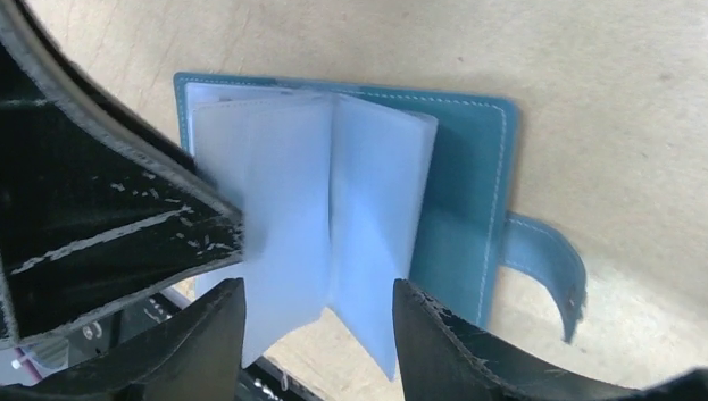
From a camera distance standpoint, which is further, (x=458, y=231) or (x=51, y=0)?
(x=51, y=0)

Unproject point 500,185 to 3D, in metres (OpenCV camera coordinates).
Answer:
(0.051, -0.005, 0.177)

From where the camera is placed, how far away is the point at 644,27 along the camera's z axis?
0.149 meters

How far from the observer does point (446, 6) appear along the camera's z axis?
0.172 m

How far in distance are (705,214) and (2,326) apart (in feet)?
0.654

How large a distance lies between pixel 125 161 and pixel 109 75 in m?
0.162

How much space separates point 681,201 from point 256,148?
0.435 feet

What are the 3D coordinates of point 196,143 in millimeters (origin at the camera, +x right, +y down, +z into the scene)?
(-48, -17, 147)

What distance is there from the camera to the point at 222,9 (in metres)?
0.215

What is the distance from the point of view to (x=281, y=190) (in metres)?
0.164

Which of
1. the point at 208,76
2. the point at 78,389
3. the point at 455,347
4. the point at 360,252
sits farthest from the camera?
the point at 208,76

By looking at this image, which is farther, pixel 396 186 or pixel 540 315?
pixel 540 315

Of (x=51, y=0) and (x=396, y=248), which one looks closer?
(x=396, y=248)

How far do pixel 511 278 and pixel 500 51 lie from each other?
0.083 m

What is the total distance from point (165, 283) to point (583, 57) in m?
0.147

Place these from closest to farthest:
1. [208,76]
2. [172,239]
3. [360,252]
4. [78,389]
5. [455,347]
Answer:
1. [78,389]
2. [455,347]
3. [172,239]
4. [360,252]
5. [208,76]

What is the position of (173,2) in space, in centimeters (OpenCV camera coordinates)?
(-8.5, -9.2, 22.6)

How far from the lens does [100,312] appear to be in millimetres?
133

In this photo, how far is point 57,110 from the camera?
4.44 inches

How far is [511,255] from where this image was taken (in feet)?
0.608

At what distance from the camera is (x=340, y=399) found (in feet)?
0.834

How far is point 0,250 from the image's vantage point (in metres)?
0.110

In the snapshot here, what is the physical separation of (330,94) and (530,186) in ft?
0.257
